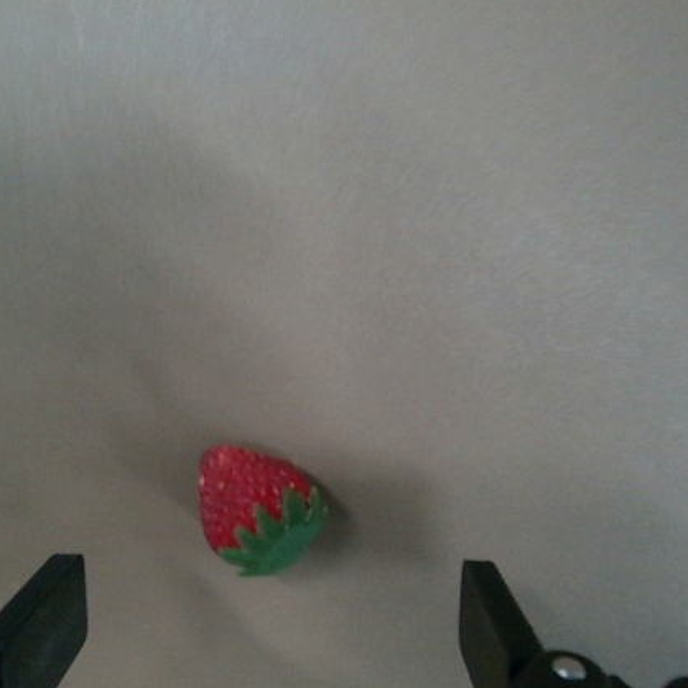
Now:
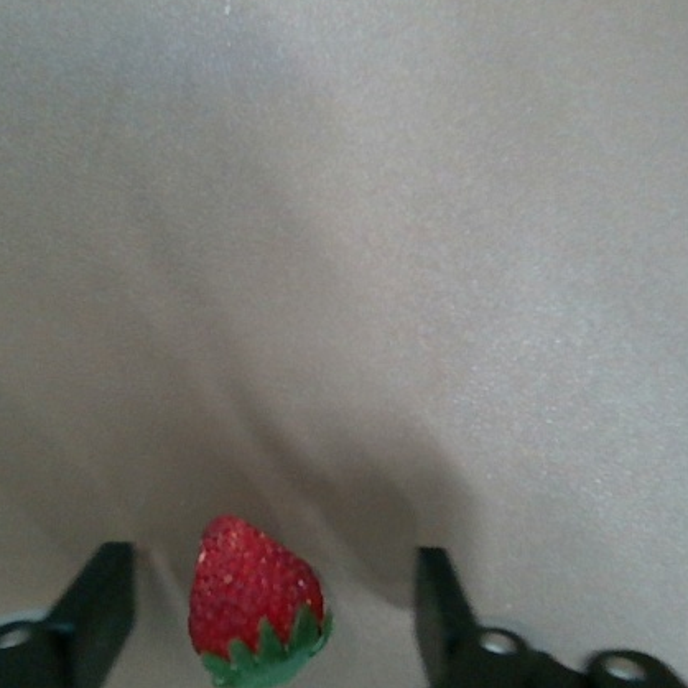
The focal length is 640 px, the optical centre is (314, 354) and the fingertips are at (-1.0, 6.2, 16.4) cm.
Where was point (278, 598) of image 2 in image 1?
[264, 487]
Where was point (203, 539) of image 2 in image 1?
[200, 467]
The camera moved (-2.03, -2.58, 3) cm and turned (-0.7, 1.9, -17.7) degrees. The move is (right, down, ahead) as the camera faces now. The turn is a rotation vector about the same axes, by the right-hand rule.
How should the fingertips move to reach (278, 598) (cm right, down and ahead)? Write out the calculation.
Same point in image 1: (264, 487)
Lens distortion: small
With the camera's turn undone = (264, 487) rotated by (0.7, -1.9, 17.7) degrees = (206, 455)
Parallax in y = 455 - 598 = -143 px
Pixels from centre = 455 - 354 = 101 px
Depth = (focal length * move down - pixels from centre * move ahead) / parallax = (640 * (-2.58) - 101 * 3) / (-143) = (-1651.2 - 303) / (-143) = -1954.2 / (-143) = 13.7 cm
Right of the camera = (x - centre x) * depth / focal length = (278 - 314) * 13.7 / 640 = -0.8 cm
Down from the camera = (y - centre y) * depth / focal length = (598 - 354) * 13.7 / 640 = 5.2 cm
Offset = (right, down, depth) - fingertips = (-0.8, 5.2, 13.7) - (-1.0, 6.2, 16.4) = (0.2, -1.0, -2.7) cm
Between the fingers? maybe
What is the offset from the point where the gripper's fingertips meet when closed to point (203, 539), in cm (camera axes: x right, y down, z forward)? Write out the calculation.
Same point in image 1: (200, 467)
Lens distortion: small
With the camera's turn undone = (200, 467) rotated by (0.7, -1.9, 17.7) degrees = (150, 416)
Parallax in y = 416 - 539 = -123 px
Pixels from centre = 416 - 354 = 62 px
Depth = (focal length * move down - pixels from centre * move ahead) / parallax = (640 * (-2.58) - 62 * 3) / (-123) = (-1651.2 - 186) / (-123) = -1837.2 / (-123) = 14.9 cm
Right of the camera = (x - centre x) * depth / focal length = (203 - 314) * 14.9 / 640 = -2.6 cm
Down from the camera = (y - centre y) * depth / focal length = (539 - 354) * 14.9 / 640 = 4.3 cm
Offset = (right, down, depth) - fingertips = (-2.6, 4.3, 14.9) - (-1.0, 6.2, 16.4) = (-1.6, -1.9, -1.5) cm
Between the fingers? no
